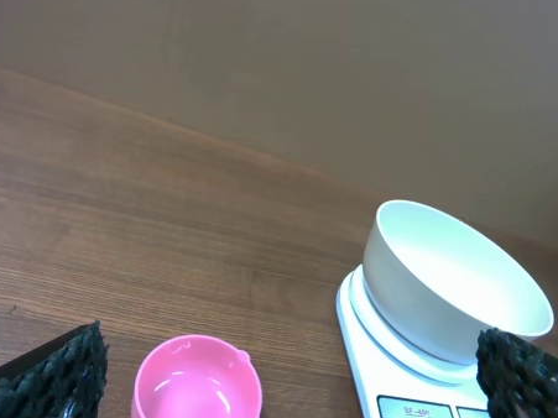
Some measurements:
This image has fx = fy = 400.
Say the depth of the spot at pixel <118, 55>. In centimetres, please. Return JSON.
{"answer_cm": 54.3}
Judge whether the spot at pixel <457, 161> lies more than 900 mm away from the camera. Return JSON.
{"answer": false}
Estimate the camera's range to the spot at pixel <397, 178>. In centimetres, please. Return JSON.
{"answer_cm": 66.9}
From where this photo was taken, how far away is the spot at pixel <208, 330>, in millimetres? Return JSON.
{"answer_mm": 309}
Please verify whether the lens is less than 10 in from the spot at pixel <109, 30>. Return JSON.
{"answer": false}
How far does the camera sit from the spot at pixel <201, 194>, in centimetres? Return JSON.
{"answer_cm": 46.3}
